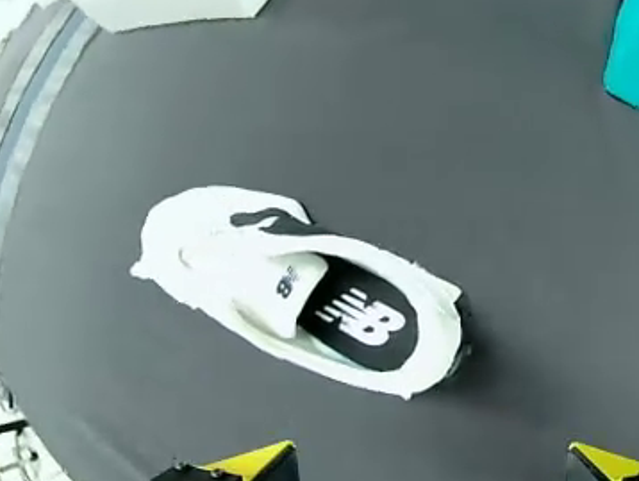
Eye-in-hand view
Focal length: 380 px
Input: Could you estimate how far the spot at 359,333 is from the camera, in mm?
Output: 246 mm.
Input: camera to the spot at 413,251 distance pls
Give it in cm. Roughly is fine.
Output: 29 cm.
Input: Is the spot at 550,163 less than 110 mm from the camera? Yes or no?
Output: No.
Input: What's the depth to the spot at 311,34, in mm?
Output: 369 mm.
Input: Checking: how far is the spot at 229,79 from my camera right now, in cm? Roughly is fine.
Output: 39 cm.
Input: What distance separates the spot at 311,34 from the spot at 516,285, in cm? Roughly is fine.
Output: 33 cm.
